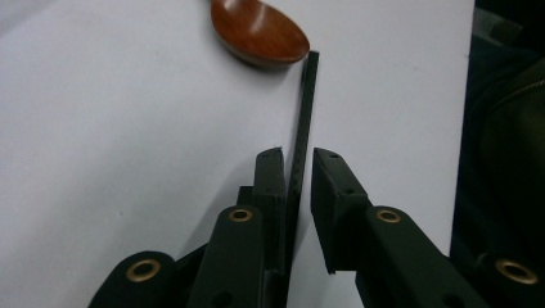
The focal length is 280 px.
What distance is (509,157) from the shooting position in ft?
0.69

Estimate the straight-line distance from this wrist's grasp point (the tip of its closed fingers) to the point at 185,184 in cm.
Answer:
4.7

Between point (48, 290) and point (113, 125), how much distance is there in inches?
2.64

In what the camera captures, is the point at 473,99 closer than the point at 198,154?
No

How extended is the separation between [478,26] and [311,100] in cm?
170.4

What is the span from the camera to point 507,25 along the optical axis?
1.39 m

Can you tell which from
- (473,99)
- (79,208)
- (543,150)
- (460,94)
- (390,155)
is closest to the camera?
(79,208)

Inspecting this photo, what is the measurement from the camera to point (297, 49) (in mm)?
143

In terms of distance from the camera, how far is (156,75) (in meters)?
0.14

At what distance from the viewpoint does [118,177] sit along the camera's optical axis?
114mm

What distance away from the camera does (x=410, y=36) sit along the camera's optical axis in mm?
186

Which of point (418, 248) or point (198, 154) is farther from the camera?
point (198, 154)

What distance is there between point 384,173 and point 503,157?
0.15 meters

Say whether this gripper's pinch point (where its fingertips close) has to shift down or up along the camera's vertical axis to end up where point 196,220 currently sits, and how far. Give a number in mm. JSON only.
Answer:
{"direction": "down", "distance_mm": 19}

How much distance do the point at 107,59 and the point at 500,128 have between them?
279 mm

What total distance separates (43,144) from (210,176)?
71 millimetres

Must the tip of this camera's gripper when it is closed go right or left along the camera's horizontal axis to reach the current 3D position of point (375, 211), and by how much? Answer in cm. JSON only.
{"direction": "right", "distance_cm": 1.7}

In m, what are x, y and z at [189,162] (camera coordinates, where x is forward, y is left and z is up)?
(0.122, 0.036, -0.004)

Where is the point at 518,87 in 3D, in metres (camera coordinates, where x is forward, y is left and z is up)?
(0.220, -0.196, 0.053)

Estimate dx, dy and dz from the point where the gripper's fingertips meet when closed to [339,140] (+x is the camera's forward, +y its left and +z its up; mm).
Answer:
(26, -24, 14)

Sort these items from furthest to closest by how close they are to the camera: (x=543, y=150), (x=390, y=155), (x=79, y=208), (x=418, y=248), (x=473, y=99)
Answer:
(x=473, y=99), (x=543, y=150), (x=390, y=155), (x=79, y=208), (x=418, y=248)

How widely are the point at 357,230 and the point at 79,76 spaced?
0.14 m

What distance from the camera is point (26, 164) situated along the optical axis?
0.364 ft

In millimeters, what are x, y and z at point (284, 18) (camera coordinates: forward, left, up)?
(157, -7, 77)

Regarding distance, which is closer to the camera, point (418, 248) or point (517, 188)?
point (418, 248)

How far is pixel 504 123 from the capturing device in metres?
0.22

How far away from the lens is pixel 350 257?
7.7 centimetres
